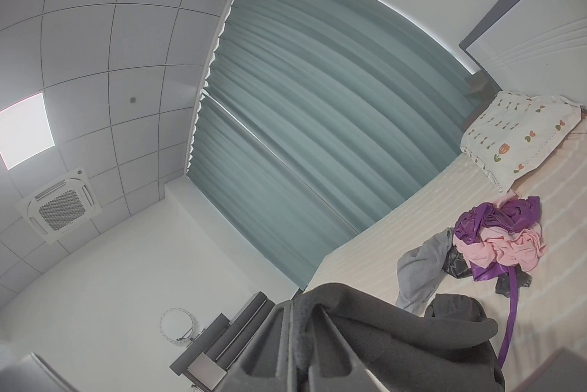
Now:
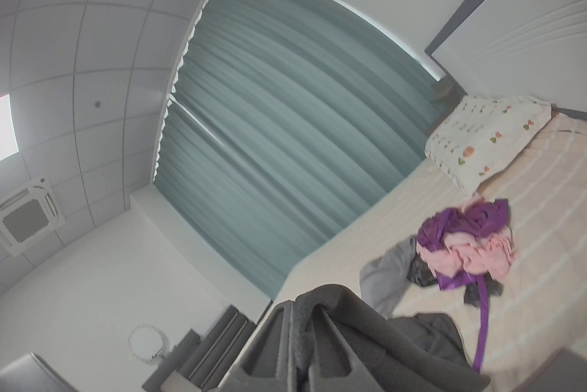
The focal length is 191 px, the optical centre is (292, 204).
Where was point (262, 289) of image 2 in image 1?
[292, 278]
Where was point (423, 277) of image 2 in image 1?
[458, 268]
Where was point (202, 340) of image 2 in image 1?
[231, 325]
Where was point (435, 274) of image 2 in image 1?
[470, 266]
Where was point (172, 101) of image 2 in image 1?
[205, 96]
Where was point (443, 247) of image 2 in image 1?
[478, 239]
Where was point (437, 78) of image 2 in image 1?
[472, 72]
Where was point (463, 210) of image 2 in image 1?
[498, 206]
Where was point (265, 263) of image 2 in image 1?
[295, 253]
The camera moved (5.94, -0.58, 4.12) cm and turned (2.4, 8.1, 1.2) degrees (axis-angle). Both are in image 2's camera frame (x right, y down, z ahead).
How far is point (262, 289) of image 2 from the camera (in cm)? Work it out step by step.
Match in image 1: (292, 278)
Lens distortion: small
Corrected for the turn = (292, 278) rotated by (-2.4, -8.1, -1.2) degrees = (266, 288)
Shift in x = 266 - 262 = 4 px, too small to triangulate
Estimated depth ≈ 294.6 cm
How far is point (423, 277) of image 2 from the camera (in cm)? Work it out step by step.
Match in image 1: (458, 268)
Lens distortion: too large to triangulate
Estimated depth ≈ 46.2 cm
